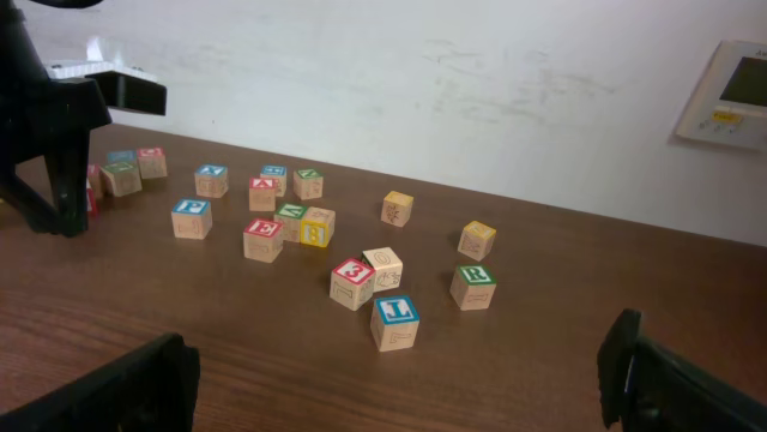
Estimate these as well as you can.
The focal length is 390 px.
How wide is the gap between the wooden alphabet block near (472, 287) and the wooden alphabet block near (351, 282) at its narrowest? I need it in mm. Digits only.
82
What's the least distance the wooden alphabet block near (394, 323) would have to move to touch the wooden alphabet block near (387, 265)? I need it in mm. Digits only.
39
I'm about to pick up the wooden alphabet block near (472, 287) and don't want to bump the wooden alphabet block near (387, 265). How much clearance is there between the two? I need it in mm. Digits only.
50
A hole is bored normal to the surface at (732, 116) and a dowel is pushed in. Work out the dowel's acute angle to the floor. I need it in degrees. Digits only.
2
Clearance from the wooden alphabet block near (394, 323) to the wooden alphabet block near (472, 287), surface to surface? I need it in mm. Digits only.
67
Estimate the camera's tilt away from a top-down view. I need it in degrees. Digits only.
61
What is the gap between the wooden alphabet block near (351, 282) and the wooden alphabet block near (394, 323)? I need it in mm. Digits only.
23
